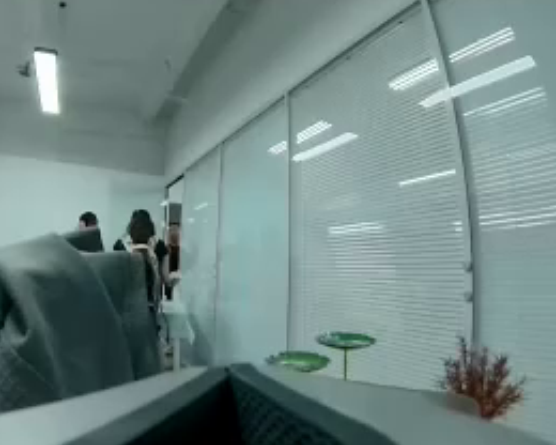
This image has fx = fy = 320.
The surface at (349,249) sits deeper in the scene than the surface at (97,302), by 1.5 metres.
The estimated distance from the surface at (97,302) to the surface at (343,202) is 1.6 metres.
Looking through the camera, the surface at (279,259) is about 2.1 metres away.
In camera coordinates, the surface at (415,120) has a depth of 1.3 metres.
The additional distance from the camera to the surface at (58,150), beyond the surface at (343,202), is 2.1 metres.
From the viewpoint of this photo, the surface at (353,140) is 1.6 metres away.
